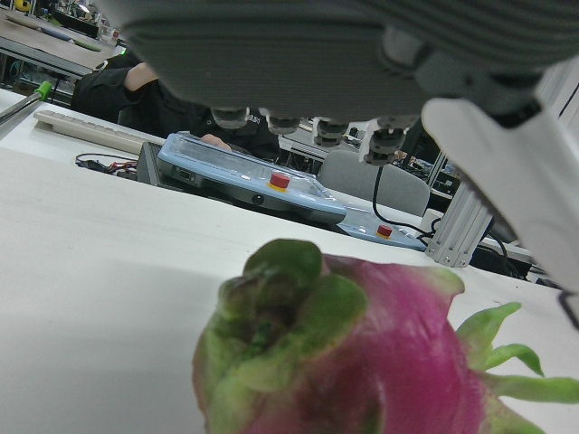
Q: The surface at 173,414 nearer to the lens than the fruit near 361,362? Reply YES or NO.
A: NO
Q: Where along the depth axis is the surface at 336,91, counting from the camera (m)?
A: About 0.089 m
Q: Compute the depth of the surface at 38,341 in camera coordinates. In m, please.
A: About 0.211 m
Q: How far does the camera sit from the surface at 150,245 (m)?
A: About 0.351 m
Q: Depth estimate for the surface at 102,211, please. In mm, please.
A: About 378 mm
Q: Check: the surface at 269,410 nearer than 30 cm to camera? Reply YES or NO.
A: YES
